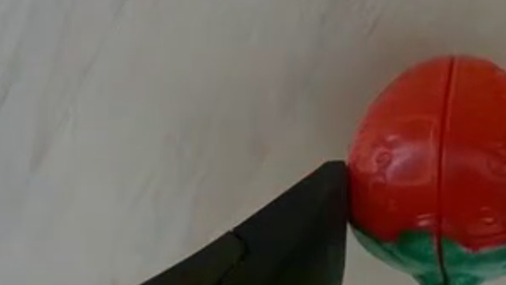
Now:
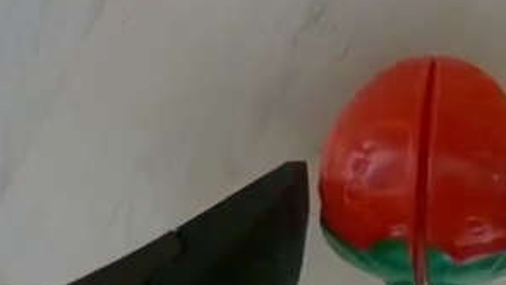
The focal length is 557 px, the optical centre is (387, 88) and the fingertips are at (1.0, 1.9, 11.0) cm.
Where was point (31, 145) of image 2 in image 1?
[63, 125]
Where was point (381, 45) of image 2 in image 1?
[406, 27]
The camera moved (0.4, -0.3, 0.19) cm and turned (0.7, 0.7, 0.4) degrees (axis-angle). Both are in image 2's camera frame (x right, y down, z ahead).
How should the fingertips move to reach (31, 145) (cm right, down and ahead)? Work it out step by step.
Same point in image 1: (63, 125)
Lens distortion: small
With the camera's turn undone = (63, 125) rotated by (-0.7, -0.7, -0.4) degrees = (54, 134)
Shift in x = 54 - 31 = 23 px
Pixels from centre = 54 - 387 = -333 px
Depth = (focal length * move right - pixels from centre * move ahead) / shift = (557 * 0.4 - (-333) * 0.19) / 23 = (222.8 - (-63.27)) / 23 = 286.07 / 23 = 12.4 cm
Right of the camera = (x - centre x) * depth / focal length = (31 - 387) * 12.4 / 557 = -7.9 cm
Down from the camera = (y - centre y) * depth / focal length = (145 - 88) * 12.4 / 557 = 1.3 cm
From the fingertips = (right, down, depth) - fingertips = (-7.9, 1.3, 12.4) - (1.0, 1.9, 11.0) = (-8.9, -0.6, 1.4) cm
Between the fingers? no
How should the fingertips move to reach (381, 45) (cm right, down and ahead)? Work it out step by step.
Same point in image 1: (406, 27)
Lens distortion: small
With the camera's turn undone = (406, 27) rotated by (-0.7, -0.7, -0.4) degrees = (399, 34)
Shift in x = 399 - 381 = 18 px
Pixels from centre = 399 - 387 = 12 px
Depth = (focal length * move right - pixels from centre * move ahead) / shift = (557 * 0.4 - 12 * 0.19) / 18 = (222.8 - 2.28) / 18 = 220.52 / 18 = 12.3 cm
Right of the camera = (x - centre x) * depth / focal length = (381 - 387) * 12.3 / 557 = -0.1 cm
Down from the camera = (y - centre y) * depth / focal length = (45 - 88) * 12.3 / 557 = -0.9 cm
From the fingertips = (right, down, depth) - fingertips = (-0.1, -0.9, 12.3) - (1.0, 1.9, 11.0) = (-1.1, -2.8, 1.3) cm
Between the fingers? no
